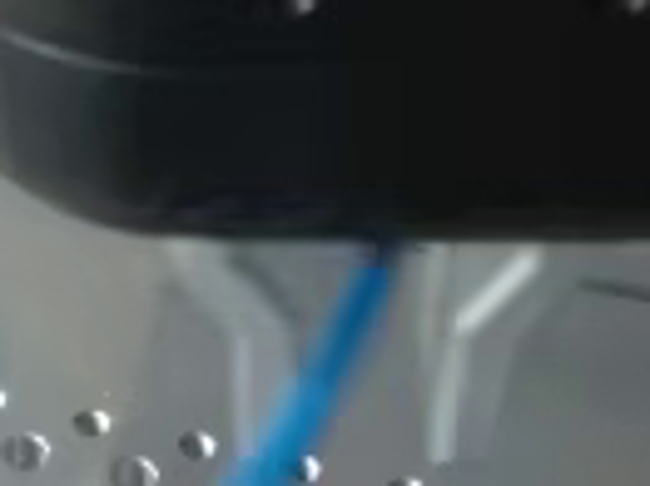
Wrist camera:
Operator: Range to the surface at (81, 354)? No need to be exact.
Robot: roughly 29 centimeters
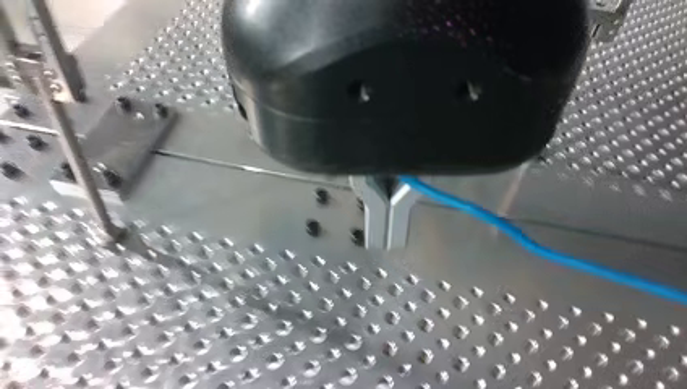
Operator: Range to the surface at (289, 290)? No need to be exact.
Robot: roughly 29 centimeters
